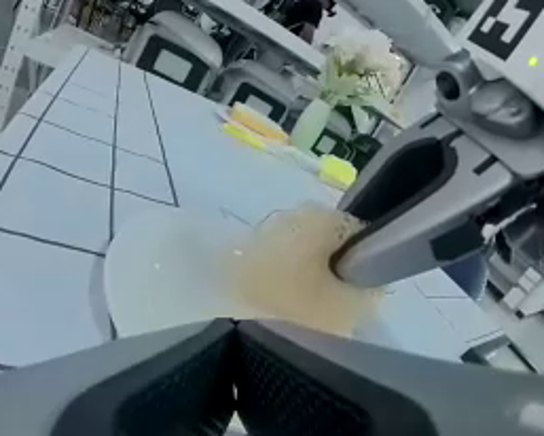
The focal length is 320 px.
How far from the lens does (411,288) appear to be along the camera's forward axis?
37.1cm

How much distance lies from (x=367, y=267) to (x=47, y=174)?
0.20m

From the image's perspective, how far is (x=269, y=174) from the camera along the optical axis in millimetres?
435

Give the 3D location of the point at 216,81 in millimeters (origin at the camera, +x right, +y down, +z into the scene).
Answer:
(-217, -550, 1192)

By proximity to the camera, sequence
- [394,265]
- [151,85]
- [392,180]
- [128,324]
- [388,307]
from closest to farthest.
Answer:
[128,324]
[394,265]
[392,180]
[388,307]
[151,85]

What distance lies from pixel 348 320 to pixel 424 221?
73 millimetres

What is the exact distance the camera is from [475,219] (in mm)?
141

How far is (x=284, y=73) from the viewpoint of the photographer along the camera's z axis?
1324 mm

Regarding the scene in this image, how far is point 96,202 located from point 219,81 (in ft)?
3.75

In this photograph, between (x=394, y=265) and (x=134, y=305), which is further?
(x=394, y=265)

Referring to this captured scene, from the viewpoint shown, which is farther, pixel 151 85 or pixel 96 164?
pixel 151 85

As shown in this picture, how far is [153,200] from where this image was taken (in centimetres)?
22.5

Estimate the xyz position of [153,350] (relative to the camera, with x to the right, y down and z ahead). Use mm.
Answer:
(-32, 38, 85)

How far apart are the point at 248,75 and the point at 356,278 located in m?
1.15

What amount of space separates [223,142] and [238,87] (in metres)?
0.81

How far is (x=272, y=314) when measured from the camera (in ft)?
0.57

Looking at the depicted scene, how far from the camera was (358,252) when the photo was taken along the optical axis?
0.17 meters

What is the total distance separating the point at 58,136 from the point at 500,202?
293 mm

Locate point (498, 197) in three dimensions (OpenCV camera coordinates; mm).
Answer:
(101, -6, 129)

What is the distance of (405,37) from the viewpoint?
4.965 feet

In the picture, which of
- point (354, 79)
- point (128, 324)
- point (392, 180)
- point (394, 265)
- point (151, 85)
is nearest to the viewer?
point (128, 324)

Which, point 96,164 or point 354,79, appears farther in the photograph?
point 354,79

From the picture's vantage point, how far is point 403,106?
2.03 m
